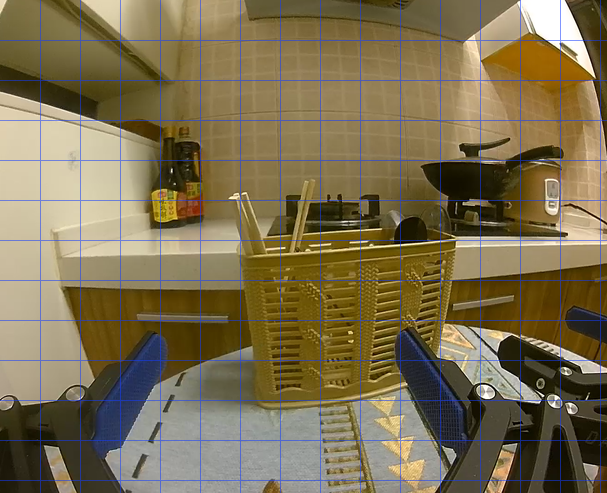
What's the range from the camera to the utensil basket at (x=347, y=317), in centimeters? I'd estimate 21.6 centimetres.
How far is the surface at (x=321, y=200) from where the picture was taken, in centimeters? About 93.2 centimetres.
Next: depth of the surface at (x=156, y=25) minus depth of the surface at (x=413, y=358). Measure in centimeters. The surface at (x=156, y=25) sits 50.6 centimetres further back.
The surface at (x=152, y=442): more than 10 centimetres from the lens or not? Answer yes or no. yes
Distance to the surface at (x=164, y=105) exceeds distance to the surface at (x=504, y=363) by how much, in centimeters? By about 69.7 centimetres.
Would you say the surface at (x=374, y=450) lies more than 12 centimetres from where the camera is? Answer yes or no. yes
